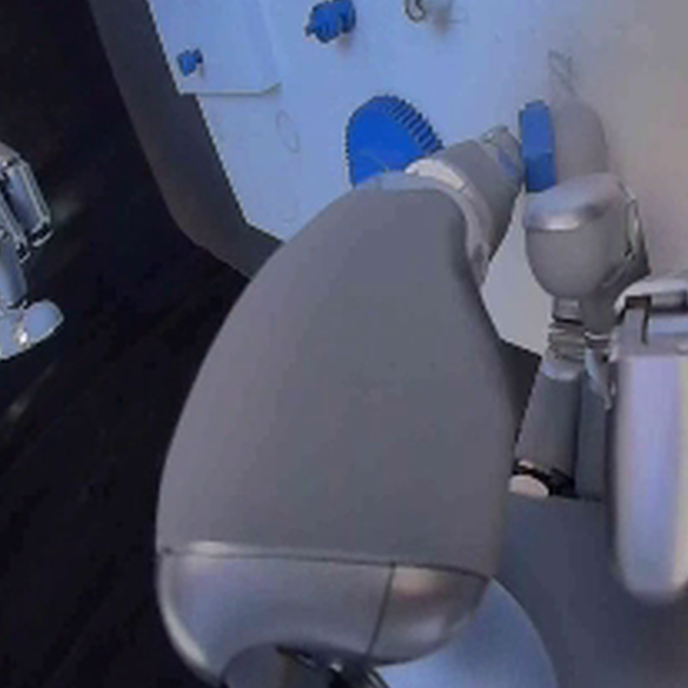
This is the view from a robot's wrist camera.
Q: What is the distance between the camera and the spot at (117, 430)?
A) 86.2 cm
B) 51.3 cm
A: A)
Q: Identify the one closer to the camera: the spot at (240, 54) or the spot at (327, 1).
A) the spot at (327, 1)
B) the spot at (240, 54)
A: A)
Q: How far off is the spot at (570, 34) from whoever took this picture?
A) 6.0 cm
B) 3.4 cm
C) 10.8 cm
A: C)
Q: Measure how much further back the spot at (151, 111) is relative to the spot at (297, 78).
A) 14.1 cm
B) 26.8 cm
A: B)
